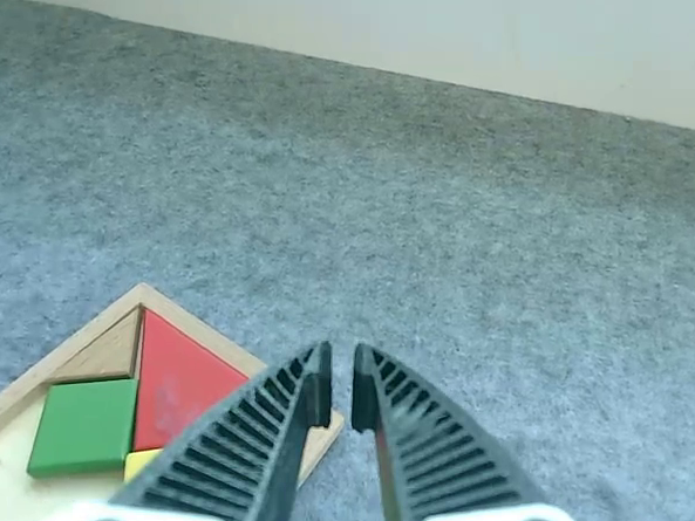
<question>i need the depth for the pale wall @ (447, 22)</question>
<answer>15.1 inches</answer>
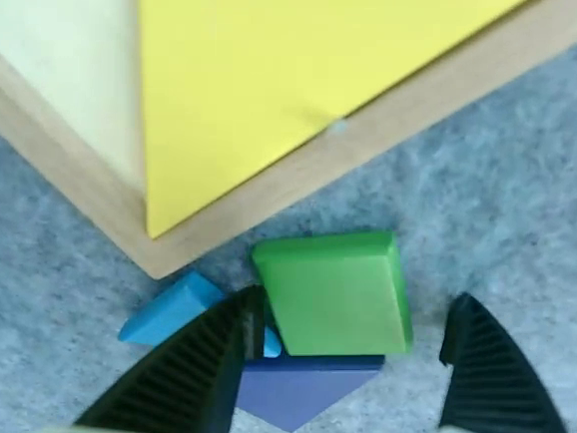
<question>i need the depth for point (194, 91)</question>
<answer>3.4 inches</answer>
